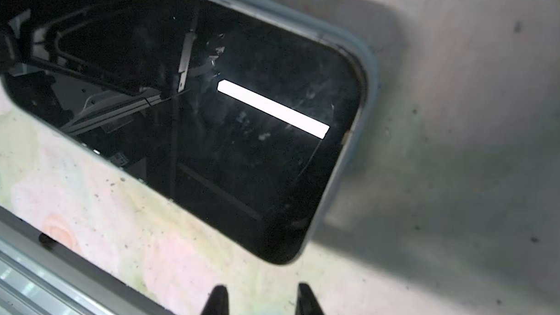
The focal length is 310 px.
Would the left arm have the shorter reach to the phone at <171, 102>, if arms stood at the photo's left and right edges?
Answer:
yes
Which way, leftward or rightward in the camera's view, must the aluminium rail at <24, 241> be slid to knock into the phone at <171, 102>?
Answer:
rightward
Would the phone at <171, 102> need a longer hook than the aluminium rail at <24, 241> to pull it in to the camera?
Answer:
no
